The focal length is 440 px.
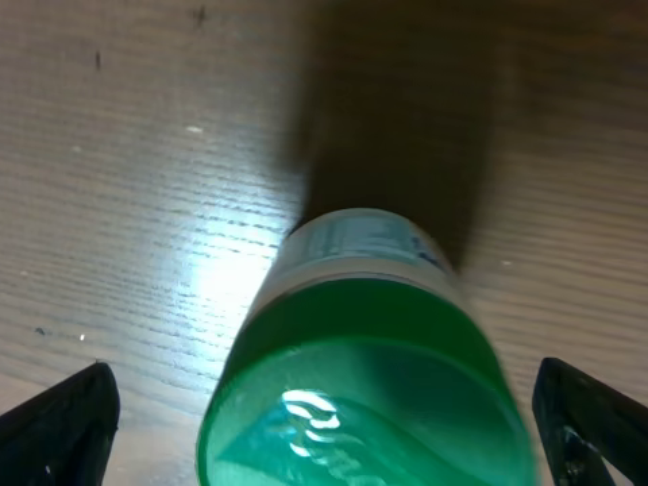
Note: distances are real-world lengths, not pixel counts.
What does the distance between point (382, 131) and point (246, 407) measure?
97mm

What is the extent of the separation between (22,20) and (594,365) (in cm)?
23.6

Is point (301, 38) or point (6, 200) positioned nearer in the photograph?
point (301, 38)

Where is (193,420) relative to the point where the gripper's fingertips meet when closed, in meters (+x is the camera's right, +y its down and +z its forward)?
(-0.056, 0.043, 0.095)

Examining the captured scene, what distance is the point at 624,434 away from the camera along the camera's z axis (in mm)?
67

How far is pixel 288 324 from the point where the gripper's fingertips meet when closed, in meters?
0.020

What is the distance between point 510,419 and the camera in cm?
8.2

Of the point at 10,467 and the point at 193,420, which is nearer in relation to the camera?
the point at 10,467

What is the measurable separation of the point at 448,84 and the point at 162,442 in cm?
18.8

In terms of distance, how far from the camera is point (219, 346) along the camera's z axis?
17.6 centimetres

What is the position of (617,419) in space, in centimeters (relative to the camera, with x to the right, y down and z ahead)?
(4.6, 2.8, 6.9)

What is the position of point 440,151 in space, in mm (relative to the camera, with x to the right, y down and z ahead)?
(39, -30, 145)

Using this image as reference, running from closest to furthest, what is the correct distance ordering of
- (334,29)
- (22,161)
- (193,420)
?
1. (334,29)
2. (22,161)
3. (193,420)

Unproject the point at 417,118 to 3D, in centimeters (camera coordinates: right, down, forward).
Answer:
(3.0, -4.1, 14.2)

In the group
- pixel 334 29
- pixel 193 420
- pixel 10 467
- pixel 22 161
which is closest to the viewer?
pixel 10 467

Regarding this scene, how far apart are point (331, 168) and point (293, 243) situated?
30mm

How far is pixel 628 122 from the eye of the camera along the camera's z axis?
13.8cm

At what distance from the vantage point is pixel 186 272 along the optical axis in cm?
16.6

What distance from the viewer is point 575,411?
7.9 centimetres

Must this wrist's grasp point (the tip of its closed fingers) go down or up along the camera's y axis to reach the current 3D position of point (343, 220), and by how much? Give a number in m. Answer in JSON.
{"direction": "up", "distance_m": 0.041}

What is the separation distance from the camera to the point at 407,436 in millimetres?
83

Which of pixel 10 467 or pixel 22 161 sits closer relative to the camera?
pixel 10 467

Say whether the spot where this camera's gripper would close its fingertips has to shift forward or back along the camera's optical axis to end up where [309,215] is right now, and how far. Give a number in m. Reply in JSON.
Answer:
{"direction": "forward", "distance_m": 0.061}

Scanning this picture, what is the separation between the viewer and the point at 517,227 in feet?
0.496

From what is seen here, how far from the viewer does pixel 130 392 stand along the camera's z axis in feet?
0.615

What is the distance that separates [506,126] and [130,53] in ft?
0.410

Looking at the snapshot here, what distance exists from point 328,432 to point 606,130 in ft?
0.417
